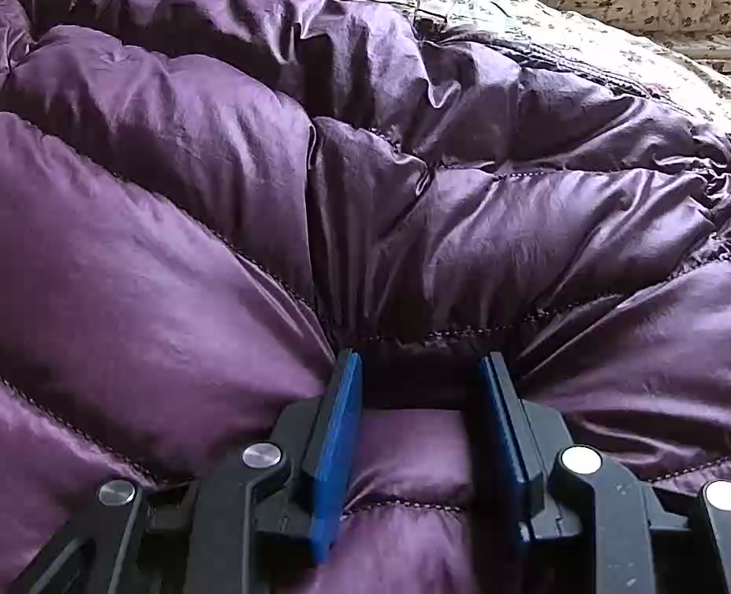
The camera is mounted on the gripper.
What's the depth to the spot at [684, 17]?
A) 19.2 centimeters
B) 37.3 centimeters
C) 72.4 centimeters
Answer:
C)
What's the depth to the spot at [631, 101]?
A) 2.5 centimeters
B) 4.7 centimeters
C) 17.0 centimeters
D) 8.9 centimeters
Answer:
C)
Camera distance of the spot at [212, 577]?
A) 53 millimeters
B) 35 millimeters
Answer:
A)
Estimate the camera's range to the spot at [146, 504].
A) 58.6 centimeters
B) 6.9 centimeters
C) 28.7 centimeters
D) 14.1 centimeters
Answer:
B)
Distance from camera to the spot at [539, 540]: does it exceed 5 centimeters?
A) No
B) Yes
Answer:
B)
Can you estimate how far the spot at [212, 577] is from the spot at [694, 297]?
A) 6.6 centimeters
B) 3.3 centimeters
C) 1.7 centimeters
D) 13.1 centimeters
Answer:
D)
